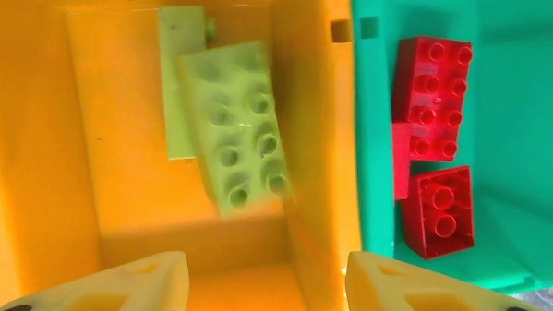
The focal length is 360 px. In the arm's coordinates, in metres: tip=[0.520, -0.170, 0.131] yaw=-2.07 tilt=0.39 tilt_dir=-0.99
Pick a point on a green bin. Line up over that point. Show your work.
Green bin: at (516, 98)
Where the gripper would land: (241, 208)
Gap right in the image: about 0.146 m
Gap up in the image: about 0.043 m
Image right, in the arm's axes = (cos(yaw), sin(yaw)) = (cos(-2.07), sin(-2.07)) = (-0.479, -0.878)
Image up, in the arm's axes = (-sin(yaw), cos(yaw)) = (0.878, -0.479)
Move = gap right * image right + gap up * image up = 0.146 * (-0.479, -0.878) + 0.043 * (0.878, -0.479) = (-0.032, -0.149) m
New position = tip + move = (0.520, -0.170) + (-0.032, -0.149) = (0.488, -0.319) m
Length of the move = sqrt((-0.032)^2 + (-0.149)^2) = 0.152 m
Already lined up (within 0.02 m)? 0.152 >= 0.02, so no
